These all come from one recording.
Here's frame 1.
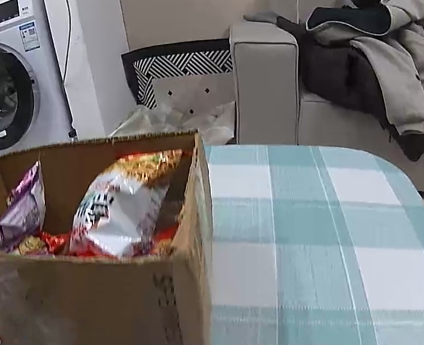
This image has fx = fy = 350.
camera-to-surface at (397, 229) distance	32 cm
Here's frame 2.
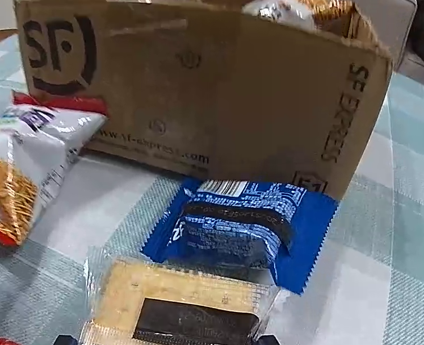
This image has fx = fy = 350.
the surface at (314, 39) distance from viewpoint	13 cm
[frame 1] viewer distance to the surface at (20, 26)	110 cm
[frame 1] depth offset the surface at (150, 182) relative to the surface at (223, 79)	-153 cm
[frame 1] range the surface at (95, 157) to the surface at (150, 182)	9 cm
